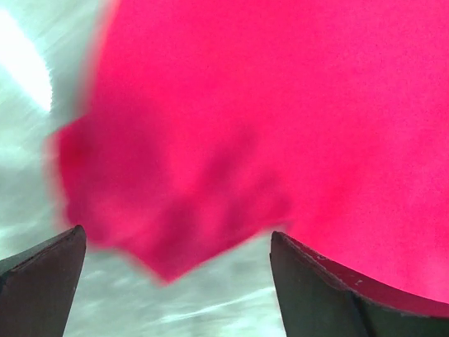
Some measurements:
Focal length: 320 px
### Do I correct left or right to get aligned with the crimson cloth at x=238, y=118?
Right, I think.

